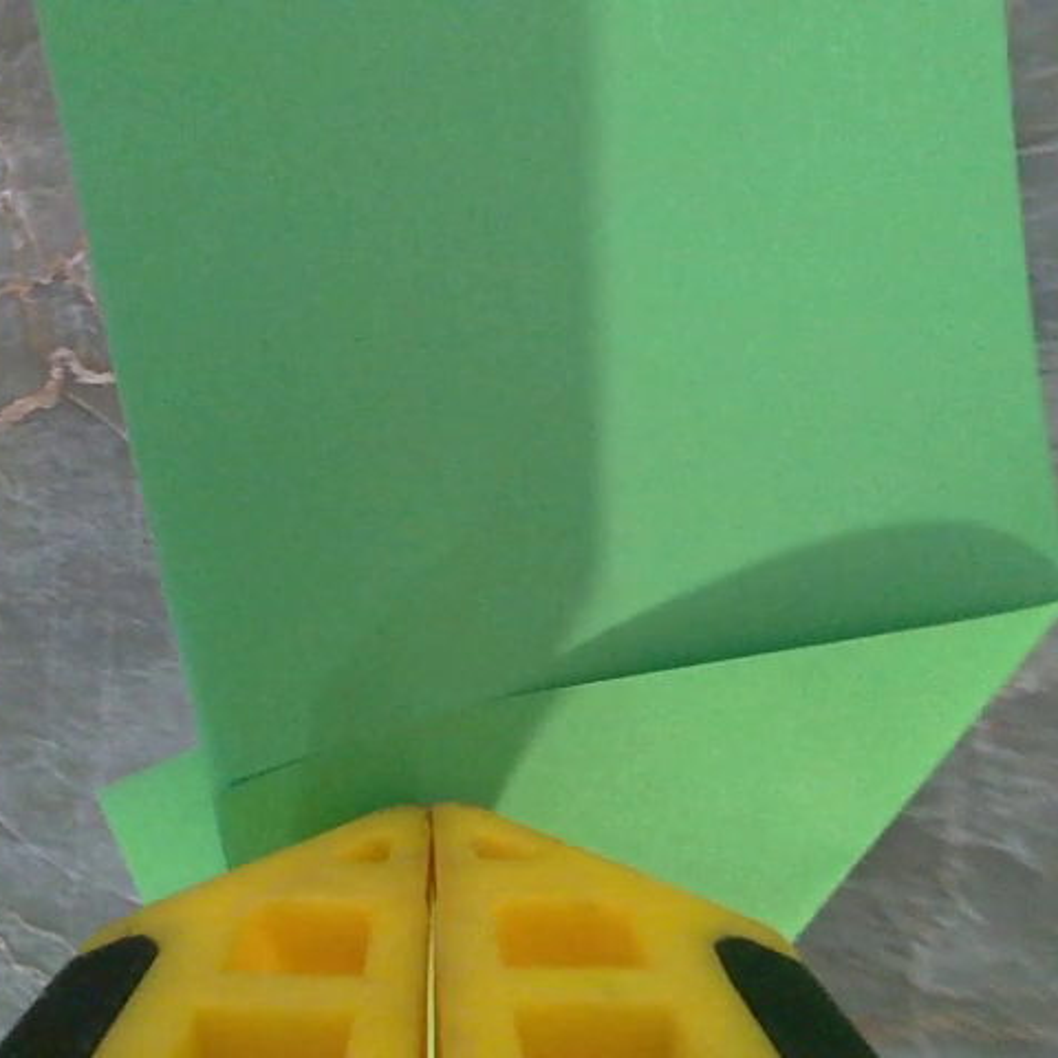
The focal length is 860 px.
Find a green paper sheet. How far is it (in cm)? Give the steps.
Pixel: (574, 347)
Endpoints: (137, 463), (1048, 463)
Span in the image = 1048 - 137 = 911 px
Actual span: about 11.6 cm
Distance = focal length * actual span / span in the image = 860 * 11.6 / 911 = 11.0 cm
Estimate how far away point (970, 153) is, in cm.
9.6
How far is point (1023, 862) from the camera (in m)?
0.10
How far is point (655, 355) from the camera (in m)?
0.10
